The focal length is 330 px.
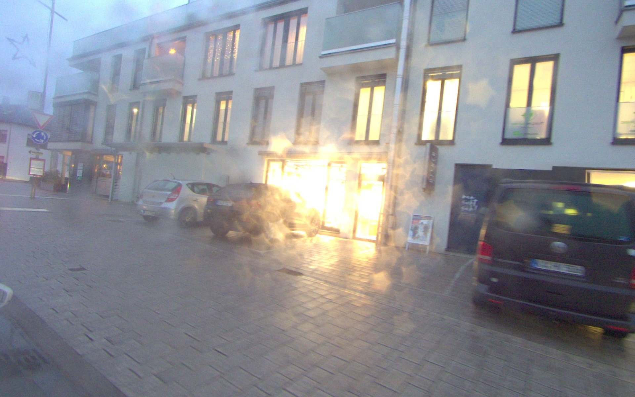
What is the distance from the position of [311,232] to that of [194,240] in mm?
3786

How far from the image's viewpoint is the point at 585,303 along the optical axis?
12.5ft

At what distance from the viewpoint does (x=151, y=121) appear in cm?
1842

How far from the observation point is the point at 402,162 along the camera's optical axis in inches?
435

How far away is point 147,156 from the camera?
18447 mm

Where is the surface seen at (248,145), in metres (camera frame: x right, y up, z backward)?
(-3.15, 2.65, -14.62)

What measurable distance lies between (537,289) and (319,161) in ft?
30.9

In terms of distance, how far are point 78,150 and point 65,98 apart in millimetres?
4188

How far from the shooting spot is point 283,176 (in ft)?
45.0

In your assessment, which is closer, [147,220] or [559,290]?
[559,290]

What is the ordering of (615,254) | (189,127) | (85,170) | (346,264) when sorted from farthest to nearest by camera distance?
(85,170)
(189,127)
(346,264)
(615,254)

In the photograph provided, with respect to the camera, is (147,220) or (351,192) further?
(351,192)

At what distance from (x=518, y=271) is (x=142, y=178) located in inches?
758

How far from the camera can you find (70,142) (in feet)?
71.9

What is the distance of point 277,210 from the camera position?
339 inches

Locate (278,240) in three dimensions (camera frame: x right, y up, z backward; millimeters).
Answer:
(-1153, -905, -9303)

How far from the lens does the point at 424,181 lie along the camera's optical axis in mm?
10465

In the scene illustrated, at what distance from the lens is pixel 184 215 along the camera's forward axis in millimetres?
9789

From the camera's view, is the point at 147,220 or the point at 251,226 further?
the point at 147,220

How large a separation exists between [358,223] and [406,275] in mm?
5392

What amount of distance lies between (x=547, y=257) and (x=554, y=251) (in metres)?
0.10

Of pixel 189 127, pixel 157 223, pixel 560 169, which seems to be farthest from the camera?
pixel 189 127

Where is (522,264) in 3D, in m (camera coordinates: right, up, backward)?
(2.63, -0.71, -4.21)
